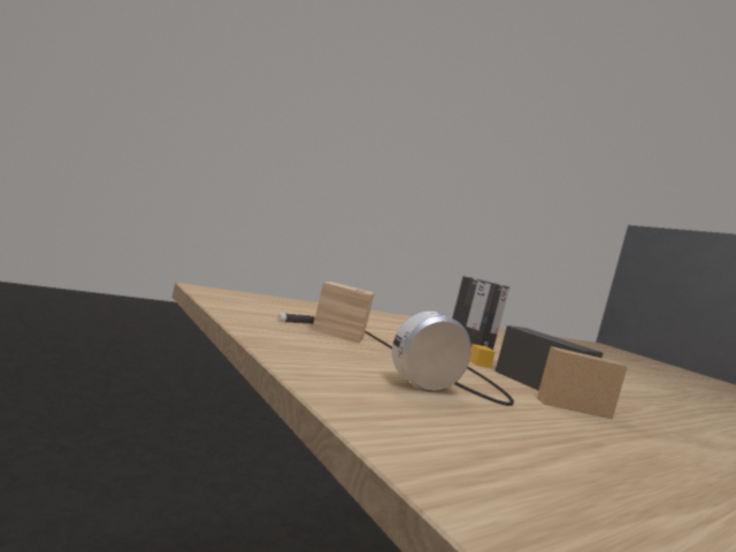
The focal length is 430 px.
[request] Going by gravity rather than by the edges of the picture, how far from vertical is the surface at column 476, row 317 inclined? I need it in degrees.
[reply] 0°
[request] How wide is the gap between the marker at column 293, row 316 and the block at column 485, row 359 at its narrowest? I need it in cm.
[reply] 24.4 centimetres
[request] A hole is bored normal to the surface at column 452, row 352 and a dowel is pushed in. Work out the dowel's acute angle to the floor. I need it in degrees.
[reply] 0°
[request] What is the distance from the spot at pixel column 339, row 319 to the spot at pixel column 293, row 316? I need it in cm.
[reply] 7.5 centimetres
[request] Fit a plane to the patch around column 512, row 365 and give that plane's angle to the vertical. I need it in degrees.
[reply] 0°
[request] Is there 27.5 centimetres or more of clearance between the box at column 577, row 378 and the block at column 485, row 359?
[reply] no
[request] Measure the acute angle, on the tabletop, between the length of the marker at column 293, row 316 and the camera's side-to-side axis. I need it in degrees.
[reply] 44°
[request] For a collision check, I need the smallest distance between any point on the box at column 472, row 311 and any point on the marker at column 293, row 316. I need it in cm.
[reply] 22.3 centimetres
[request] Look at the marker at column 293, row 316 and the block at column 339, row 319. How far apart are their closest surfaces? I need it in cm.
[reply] 1.0 centimetres
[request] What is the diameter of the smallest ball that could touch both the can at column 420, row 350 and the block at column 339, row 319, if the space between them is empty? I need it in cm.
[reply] 14.8 centimetres
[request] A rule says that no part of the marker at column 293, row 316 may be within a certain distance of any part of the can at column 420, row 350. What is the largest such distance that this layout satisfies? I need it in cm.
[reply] 22.3 centimetres
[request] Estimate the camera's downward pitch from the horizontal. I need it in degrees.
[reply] 3°
